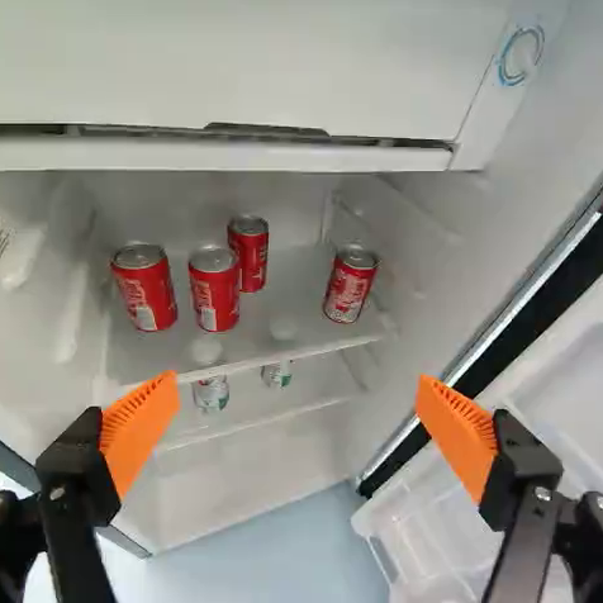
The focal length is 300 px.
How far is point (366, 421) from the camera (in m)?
0.572
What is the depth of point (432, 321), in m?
0.382
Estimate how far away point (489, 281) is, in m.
0.303
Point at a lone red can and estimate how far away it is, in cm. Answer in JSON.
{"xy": [351, 284], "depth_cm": 39.1}
